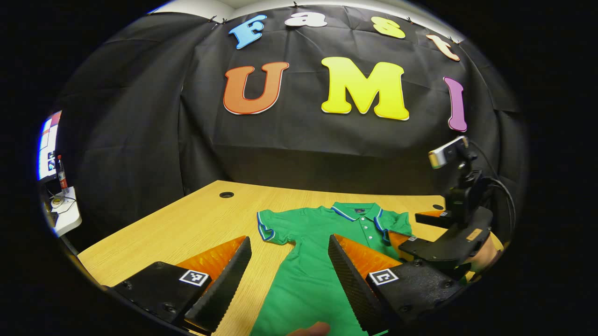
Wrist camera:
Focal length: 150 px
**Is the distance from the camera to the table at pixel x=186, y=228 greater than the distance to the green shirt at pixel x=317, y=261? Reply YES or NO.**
YES

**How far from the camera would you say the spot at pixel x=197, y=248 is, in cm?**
about 21.6 centimetres

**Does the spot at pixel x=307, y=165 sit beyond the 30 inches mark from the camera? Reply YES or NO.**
NO

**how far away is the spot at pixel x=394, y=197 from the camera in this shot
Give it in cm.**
about 50.2 centimetres

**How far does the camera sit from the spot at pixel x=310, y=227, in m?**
about 0.329 metres

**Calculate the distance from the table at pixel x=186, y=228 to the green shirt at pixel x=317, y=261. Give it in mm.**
about 315 millimetres

